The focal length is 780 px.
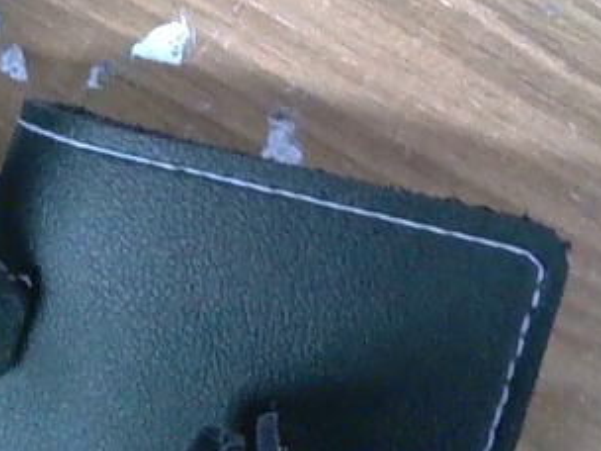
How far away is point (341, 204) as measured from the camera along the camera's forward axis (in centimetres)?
9.1

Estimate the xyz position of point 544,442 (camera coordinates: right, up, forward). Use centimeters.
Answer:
(3.4, -3.0, 11.0)

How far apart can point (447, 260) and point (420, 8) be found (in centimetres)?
3.9

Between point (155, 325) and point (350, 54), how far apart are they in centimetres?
4.7

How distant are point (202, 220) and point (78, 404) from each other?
2.9 centimetres

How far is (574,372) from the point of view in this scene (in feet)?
0.358

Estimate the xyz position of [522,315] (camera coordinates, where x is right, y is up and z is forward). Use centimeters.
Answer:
(2.5, -1.0, 9.0)

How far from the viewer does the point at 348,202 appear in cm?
9.1

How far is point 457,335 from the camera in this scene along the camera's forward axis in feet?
0.297

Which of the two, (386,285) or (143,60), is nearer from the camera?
(386,285)

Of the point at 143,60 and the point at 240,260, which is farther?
the point at 143,60

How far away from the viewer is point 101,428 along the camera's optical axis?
9.8cm

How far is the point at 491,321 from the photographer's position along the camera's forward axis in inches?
3.55

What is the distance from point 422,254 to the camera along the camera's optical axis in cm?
9.0

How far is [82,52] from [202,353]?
0.170 ft

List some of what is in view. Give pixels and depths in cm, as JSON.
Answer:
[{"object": "cover", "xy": [248, 301], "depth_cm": 9.4}]

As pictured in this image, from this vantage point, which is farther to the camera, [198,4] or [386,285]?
[198,4]

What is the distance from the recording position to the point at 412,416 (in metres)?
0.092
